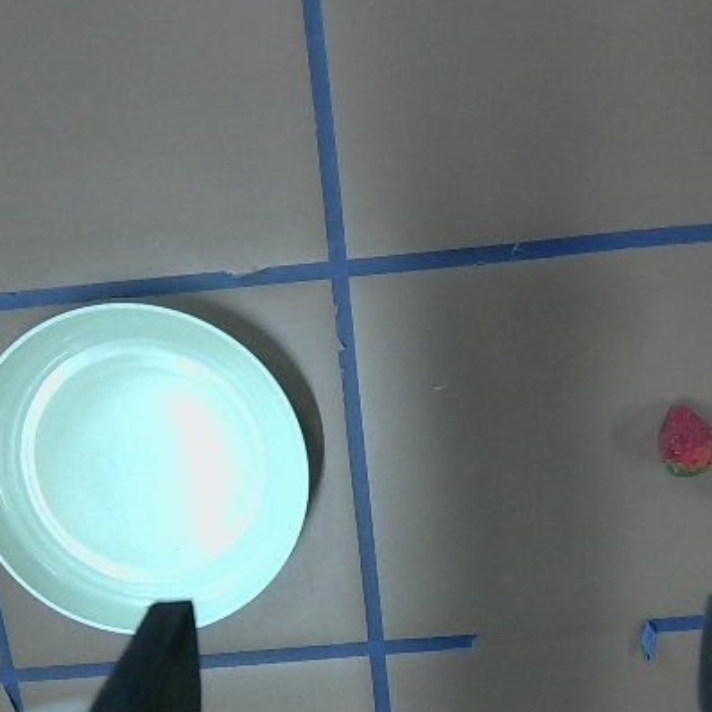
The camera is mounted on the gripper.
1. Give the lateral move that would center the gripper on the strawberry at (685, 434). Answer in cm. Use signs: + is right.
14.8
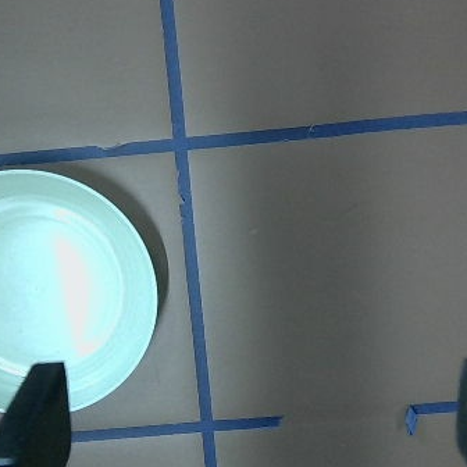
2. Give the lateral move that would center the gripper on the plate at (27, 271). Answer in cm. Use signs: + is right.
-16.7
